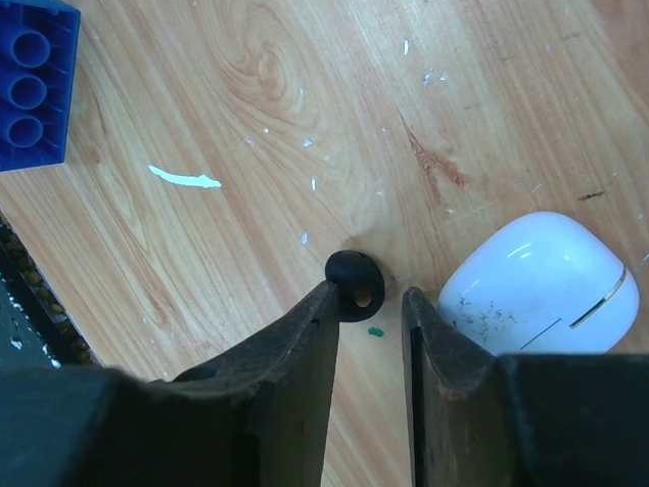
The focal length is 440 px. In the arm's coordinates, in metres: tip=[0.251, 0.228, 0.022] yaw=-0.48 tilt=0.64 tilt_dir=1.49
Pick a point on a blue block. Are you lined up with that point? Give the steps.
Blue block: at (19, 29)
Spot straight below the gripper: (373, 287)
Gap right in the picture ≈ -0.120 m
Gap up in the picture ≈ 0.087 m
Picture right, in the arm's axes = (cos(yaw), sin(yaw)) = (cos(-0.48), sin(-0.48)) = (0.887, -0.462)
Picture up, in the arm's axes = (-sin(yaw), cos(yaw)) = (0.462, 0.887)
Move = gap right × picture right + gap up × picture up = -0.120 × (0.887, -0.462) + 0.087 × (0.462, 0.887) = (-0.066, 0.133) m
Target = tip + move = (0.251, 0.228) + (-0.066, 0.133) = (0.185, 0.361) m
Length of the move = √((-0.066)² + 0.133²) = 0.148 m
Lined up (within 0.02 m)? 0.148 ≥ 0.02, so no
